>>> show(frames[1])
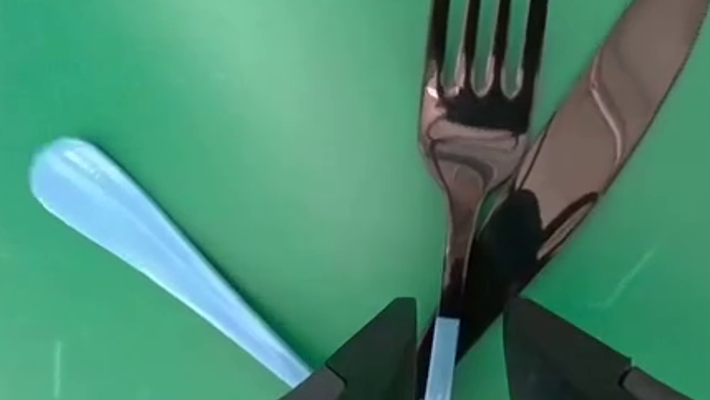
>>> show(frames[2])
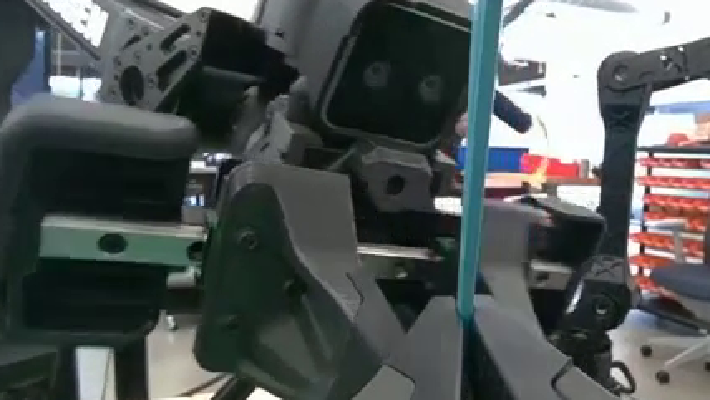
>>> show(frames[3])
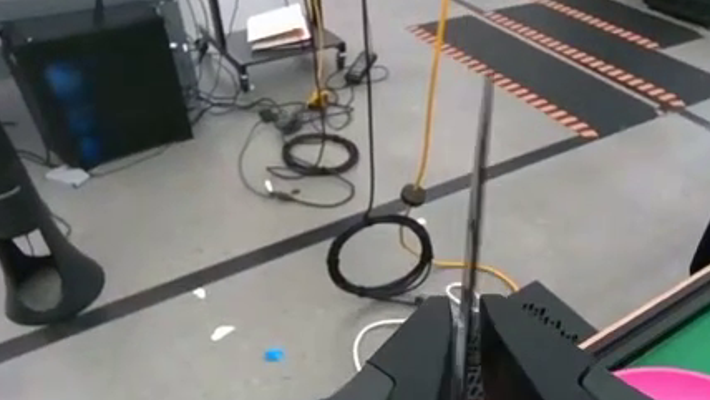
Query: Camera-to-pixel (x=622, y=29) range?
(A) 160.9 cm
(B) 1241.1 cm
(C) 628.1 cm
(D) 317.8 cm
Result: D
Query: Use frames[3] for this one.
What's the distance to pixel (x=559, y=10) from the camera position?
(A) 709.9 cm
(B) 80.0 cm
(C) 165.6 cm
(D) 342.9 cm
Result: D
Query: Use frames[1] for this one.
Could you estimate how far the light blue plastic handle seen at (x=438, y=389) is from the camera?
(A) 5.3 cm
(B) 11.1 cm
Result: B
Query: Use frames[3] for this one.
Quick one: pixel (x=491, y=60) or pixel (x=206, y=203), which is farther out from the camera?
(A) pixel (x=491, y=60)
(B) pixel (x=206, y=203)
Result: A
